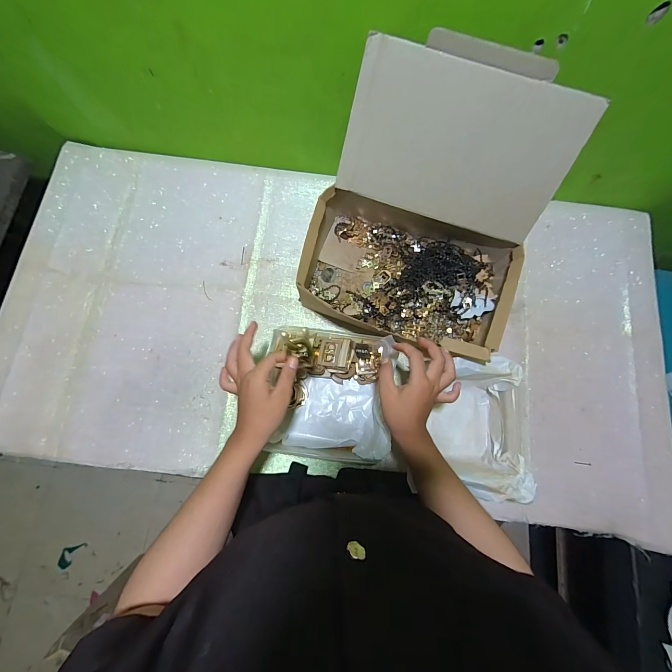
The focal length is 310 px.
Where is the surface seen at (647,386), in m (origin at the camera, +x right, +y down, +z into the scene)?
(0.540, 0.088, 0.545)

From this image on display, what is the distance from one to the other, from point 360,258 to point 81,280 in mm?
522

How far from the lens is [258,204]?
0.628 m

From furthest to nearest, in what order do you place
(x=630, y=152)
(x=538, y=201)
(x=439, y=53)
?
(x=630, y=152), (x=538, y=201), (x=439, y=53)

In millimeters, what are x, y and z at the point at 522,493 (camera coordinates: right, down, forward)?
(269, 227, 454)

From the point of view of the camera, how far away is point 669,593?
1.893 ft

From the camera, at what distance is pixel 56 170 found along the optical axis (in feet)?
2.022

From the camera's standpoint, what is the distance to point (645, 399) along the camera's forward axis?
1.776 feet

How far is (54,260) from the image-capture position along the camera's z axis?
588mm

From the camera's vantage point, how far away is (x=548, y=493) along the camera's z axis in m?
0.525

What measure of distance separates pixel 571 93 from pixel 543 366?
1.336ft

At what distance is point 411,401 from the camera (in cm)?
39.5

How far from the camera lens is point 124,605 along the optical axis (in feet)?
0.967

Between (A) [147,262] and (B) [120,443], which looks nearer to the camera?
(B) [120,443]

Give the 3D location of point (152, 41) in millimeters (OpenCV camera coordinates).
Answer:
(-254, -409, 437)

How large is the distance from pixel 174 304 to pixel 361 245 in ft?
1.199

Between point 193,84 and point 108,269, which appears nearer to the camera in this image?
point 193,84

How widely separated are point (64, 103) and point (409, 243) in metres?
0.665

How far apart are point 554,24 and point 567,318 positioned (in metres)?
0.429

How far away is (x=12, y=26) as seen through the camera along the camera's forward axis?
44.8cm

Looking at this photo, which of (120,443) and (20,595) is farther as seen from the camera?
(20,595)

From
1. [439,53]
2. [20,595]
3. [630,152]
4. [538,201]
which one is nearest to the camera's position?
[439,53]

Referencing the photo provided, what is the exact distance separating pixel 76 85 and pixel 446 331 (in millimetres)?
748
